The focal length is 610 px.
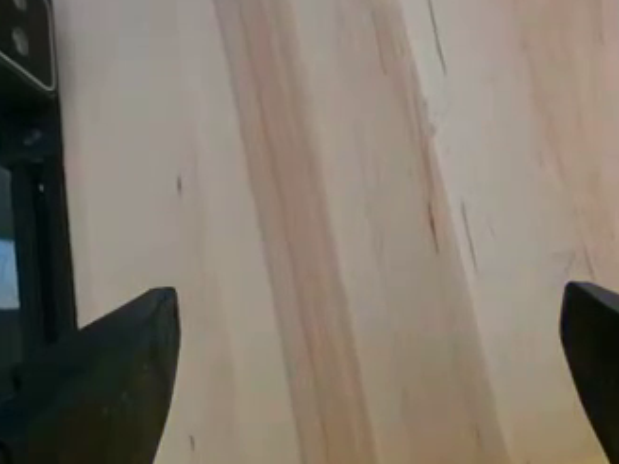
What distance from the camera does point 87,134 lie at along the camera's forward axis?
0.786 feet

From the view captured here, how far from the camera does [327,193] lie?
0.757 feet

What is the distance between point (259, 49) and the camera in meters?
0.244

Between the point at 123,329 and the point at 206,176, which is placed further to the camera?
the point at 206,176

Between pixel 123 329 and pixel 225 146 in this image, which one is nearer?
pixel 123 329

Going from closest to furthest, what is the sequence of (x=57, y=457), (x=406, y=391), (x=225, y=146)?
(x=57, y=457)
(x=406, y=391)
(x=225, y=146)

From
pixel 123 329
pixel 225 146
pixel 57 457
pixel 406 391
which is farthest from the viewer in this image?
pixel 225 146

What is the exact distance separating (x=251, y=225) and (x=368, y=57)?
0.266 feet

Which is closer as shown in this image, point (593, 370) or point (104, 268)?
point (593, 370)

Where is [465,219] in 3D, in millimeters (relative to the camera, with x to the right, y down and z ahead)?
(58, -5, 226)

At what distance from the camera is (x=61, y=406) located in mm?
68

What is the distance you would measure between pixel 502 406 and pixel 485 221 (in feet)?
0.216

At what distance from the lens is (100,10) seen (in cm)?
25.0

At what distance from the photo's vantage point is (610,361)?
0.091m

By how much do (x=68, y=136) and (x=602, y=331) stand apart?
0.208 metres

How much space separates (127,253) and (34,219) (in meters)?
0.038

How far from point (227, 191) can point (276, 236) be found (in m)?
0.026

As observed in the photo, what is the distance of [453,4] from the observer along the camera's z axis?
0.802ft

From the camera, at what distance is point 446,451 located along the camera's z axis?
8.27 inches

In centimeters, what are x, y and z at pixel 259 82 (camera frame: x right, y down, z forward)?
(-2.0, -5.9, 24.1)

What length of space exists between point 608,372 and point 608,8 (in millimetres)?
202

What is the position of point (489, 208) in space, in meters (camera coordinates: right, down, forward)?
(0.067, -0.009, 0.227)

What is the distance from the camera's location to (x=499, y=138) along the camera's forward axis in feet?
0.762
